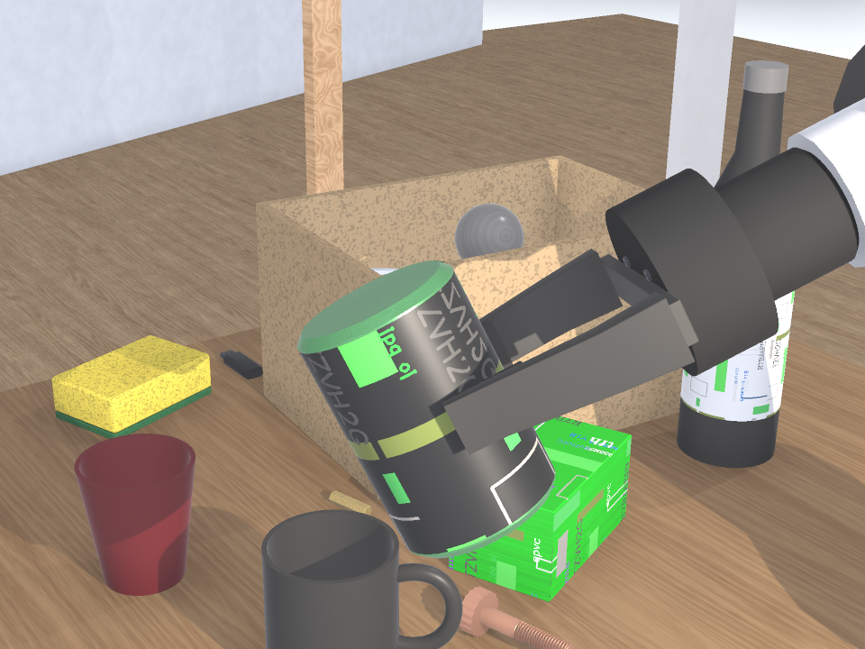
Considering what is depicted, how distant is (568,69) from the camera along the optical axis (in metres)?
5.710

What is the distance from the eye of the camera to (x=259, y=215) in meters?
1.042

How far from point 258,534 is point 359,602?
210mm

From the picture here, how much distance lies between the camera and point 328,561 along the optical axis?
783 mm

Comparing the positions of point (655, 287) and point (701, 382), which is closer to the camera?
point (655, 287)

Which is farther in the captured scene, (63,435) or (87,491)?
(63,435)

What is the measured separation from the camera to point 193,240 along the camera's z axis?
139.91 inches

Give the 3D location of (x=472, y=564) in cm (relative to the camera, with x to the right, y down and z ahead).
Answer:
(2.6, 15.7, 85.6)

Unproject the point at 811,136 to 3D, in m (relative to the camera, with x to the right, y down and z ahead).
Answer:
(0.160, -0.079, 0.552)

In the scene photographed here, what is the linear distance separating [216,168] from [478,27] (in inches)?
92.59

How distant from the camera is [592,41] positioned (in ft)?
20.840

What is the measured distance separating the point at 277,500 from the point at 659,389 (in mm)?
328

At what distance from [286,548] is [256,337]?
0.481 metres

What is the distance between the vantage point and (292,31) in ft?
16.699

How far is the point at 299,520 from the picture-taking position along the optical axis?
2.510ft

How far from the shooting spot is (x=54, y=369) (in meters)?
2.772

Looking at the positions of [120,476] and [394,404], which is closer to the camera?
[394,404]
